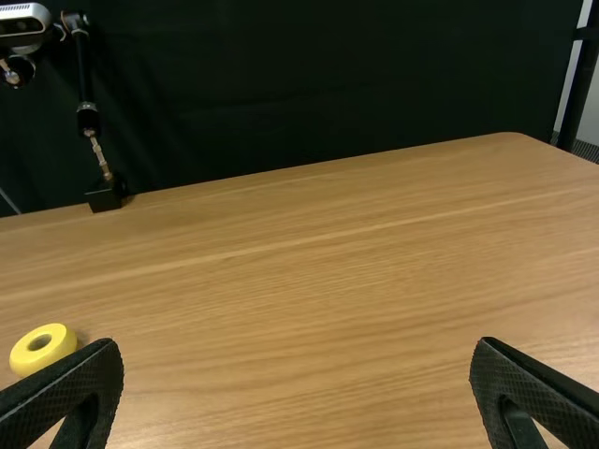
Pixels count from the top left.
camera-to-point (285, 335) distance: 304 mm
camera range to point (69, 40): 599 mm
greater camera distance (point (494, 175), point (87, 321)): point (494, 175)
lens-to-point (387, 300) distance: 324 mm
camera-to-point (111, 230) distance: 511 mm
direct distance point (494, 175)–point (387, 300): 303 mm
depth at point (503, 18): 662 mm
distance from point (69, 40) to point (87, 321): 503 mm
